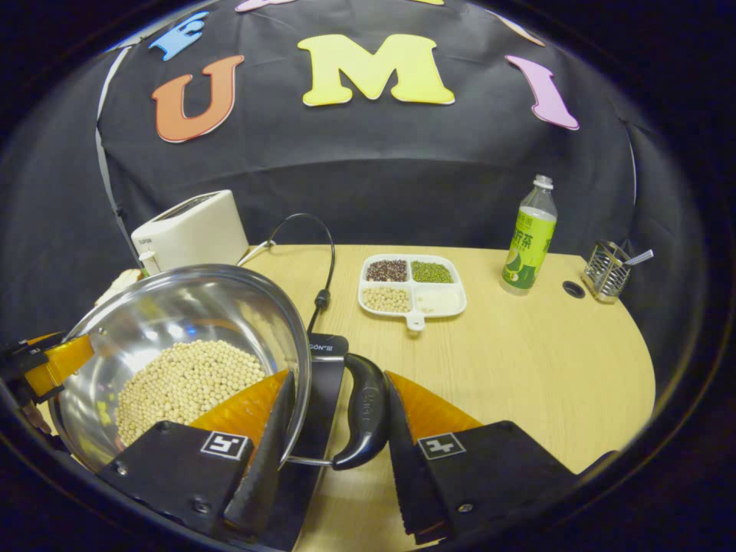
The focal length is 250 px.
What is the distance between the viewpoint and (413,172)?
534 mm

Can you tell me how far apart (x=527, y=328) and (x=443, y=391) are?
0.570 ft

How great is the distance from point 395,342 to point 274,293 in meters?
0.19

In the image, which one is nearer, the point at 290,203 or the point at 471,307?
the point at 471,307

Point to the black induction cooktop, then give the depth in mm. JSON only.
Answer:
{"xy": [325, 383], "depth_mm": 187}

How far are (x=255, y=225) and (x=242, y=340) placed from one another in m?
0.52

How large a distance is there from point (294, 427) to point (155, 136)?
0.78 meters

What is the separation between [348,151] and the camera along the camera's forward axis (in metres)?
0.51

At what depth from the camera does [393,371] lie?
265 mm

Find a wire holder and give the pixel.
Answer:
(603, 272)

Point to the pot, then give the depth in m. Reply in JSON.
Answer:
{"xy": [178, 307], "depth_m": 0.197}

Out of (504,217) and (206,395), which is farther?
(504,217)

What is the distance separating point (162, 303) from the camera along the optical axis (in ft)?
0.62

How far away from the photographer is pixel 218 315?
0.668ft

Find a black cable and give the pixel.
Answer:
(323, 300)

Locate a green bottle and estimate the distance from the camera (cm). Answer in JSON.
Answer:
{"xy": [529, 238], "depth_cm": 31.5}

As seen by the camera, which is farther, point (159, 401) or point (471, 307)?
point (471, 307)

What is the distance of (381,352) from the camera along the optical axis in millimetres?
289

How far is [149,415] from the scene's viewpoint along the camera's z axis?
0.380 feet

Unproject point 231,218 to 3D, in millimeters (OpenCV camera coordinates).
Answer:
(-266, -132, 423)

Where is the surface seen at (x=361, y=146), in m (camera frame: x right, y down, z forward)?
(-0.004, -0.344, 0.506)

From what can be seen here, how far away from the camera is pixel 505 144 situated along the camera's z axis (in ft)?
1.52
